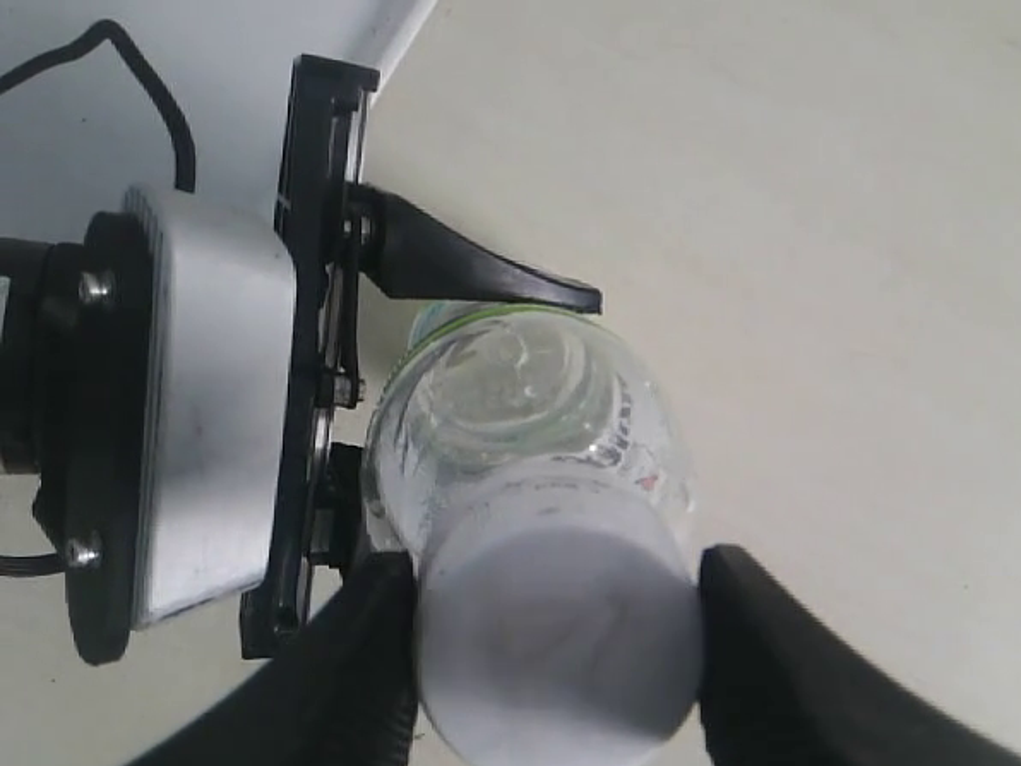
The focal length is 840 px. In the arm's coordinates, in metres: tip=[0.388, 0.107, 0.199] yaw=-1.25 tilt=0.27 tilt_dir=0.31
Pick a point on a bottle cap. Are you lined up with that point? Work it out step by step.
Bottle cap: at (557, 643)
Going straight down, the gripper lands at: (556, 614)
Offset right in the picture ≈ -0.001 m
Offset up in the picture ≈ 0.003 m
Picture right, in the arm's axes = (cos(yaw), sin(yaw)) = (cos(-1.25), sin(-1.25)) = (0.315, -0.949)
Picture up, in the arm's axes = (-sin(yaw), cos(yaw)) = (0.949, 0.315)
Move = offset right × picture right + offset up × picture up = -0.001 × (0.315, -0.949) + 0.003 × (0.949, 0.315) = (0.003, 0.002) m
New position = tip + move = (0.388, 0.107) + (0.003, 0.002) = (0.391, 0.109) m
Distance to move = √(0.003² + 0.002²) = 0.004 m
Lined up (within 0.02 m)? 0.004 < 0.02, so yes
